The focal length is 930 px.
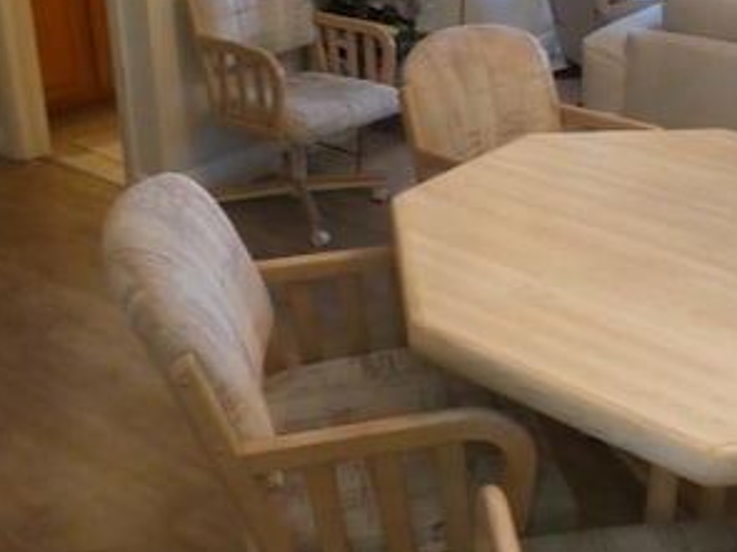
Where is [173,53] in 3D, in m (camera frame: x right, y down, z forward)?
(-0.65, -0.76, 3.17)

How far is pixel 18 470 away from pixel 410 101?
1.17 meters

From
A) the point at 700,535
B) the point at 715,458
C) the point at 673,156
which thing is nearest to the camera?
the point at 715,458

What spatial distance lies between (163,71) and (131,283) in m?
2.14

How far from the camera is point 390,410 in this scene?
1.56 meters

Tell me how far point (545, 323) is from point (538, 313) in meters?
0.03

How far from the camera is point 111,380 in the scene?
2440 mm

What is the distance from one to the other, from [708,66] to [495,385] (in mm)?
1793

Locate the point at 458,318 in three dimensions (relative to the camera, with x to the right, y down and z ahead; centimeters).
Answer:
(13, 6, 132)

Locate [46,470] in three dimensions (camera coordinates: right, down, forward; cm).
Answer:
(-69, 41, 216)

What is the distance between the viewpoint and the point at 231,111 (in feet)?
10.2

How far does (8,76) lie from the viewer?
352cm

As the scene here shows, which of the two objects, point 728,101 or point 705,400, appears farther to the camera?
point 728,101

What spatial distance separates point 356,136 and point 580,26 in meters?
1.32

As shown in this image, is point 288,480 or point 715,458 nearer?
point 715,458

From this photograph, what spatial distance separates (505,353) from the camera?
49.0 inches

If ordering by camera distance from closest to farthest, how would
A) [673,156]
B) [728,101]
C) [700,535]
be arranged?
1. [700,535]
2. [673,156]
3. [728,101]

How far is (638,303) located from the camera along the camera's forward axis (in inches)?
53.2

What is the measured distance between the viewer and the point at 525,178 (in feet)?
5.76

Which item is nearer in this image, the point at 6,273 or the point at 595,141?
the point at 595,141

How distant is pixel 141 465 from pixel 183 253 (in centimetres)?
99

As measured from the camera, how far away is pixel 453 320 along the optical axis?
131 centimetres

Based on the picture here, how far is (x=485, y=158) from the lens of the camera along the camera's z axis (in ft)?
6.05
